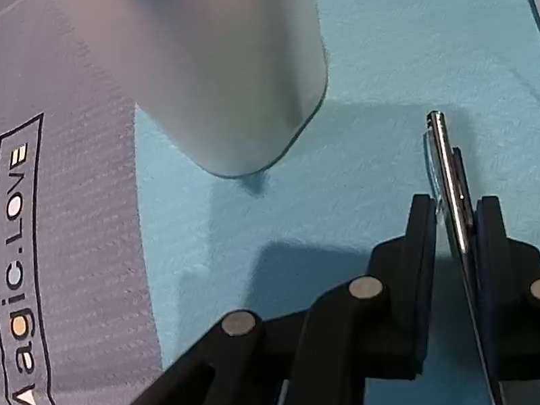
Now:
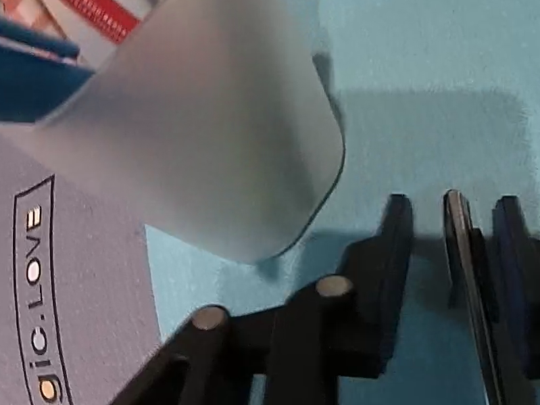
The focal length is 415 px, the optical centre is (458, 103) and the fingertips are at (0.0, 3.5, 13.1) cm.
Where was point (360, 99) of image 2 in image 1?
[339, 43]
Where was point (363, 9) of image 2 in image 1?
out of view
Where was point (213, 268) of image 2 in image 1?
[201, 185]
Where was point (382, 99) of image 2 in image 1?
[357, 43]
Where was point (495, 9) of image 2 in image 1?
out of view
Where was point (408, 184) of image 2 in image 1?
[382, 109]
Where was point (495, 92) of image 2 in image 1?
[457, 37]
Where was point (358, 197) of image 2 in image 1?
[337, 120]
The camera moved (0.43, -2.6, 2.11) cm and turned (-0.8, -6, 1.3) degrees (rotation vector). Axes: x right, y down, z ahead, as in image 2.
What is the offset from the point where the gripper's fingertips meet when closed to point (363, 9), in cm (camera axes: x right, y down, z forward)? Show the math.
In image 1: out of view, so can't triangulate
Estimated depth ≈ 17.1 cm
Right of the camera ≈ -4.1 cm
Down from the camera ≈ -4.0 cm
Offset = (right, down, depth) - fingertips = (-4.1, -4.0, 17.1) - (0.0, 3.5, 13.1) = (-4.1, -7.5, 4.0) cm
Is that point where the fingertips would close? no
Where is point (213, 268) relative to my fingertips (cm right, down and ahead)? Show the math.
In image 1: (201, 185)
Lens distortion: too large to triangulate
Estimated depth ≈ 11.3 cm
Right of the camera ≈ -8.2 cm
Down from the camera ≈ 5.5 cm
Offset = (right, down, depth) - fingertips = (-8.2, 5.5, 11.3) - (0.0, 3.5, 13.1) = (-8.2, 2.0, -1.8) cm
Is that point where the fingertips would close? no
